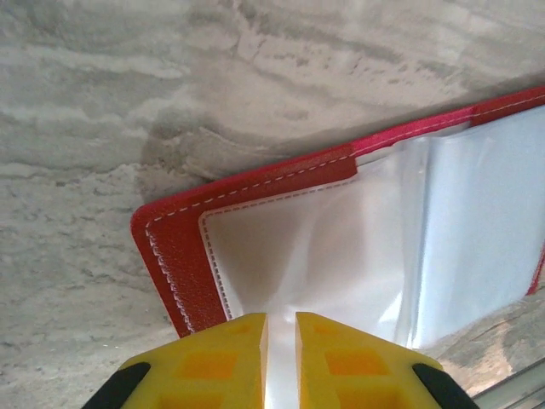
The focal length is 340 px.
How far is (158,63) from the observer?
2.62 inches

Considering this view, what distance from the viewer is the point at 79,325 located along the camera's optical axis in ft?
0.28

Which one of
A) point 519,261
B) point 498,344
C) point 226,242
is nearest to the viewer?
point 226,242

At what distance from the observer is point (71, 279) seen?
79 millimetres

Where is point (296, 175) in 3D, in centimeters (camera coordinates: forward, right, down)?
(8.6, 0.5, -0.8)

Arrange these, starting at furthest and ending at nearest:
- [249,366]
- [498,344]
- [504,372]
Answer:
[504,372] → [498,344] → [249,366]

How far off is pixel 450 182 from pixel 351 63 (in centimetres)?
5.3

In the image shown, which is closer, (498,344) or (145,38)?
(145,38)

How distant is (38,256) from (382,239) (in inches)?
3.66

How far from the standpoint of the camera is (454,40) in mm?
91

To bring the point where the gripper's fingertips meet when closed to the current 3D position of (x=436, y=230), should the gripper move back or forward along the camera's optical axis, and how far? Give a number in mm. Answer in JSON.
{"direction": "forward", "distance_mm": 21}

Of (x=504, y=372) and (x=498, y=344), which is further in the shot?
(x=504, y=372)

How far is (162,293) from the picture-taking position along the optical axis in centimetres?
8.7

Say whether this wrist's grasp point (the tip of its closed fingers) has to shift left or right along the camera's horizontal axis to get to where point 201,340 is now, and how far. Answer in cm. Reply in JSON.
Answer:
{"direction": "left", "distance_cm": 1.8}

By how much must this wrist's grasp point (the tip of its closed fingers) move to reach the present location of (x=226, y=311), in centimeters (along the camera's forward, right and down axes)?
(0.3, -1.6, -0.4)

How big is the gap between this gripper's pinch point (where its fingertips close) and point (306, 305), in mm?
15

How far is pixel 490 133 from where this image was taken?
10.5 centimetres

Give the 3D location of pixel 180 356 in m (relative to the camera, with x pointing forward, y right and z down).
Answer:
(0.067, -0.019, 0.030)

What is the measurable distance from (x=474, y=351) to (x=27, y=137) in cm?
21.9

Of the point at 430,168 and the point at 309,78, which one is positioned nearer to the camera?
the point at 309,78

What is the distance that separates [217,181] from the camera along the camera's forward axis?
0.08 meters

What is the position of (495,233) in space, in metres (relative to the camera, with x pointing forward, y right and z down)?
(0.129, 0.085, 0.011)

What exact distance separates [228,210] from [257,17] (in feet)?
0.14

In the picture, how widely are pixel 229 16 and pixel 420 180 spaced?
2.81 inches

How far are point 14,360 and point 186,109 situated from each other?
0.247ft

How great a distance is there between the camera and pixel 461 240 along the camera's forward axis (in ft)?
0.40

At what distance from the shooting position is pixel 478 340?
179 millimetres
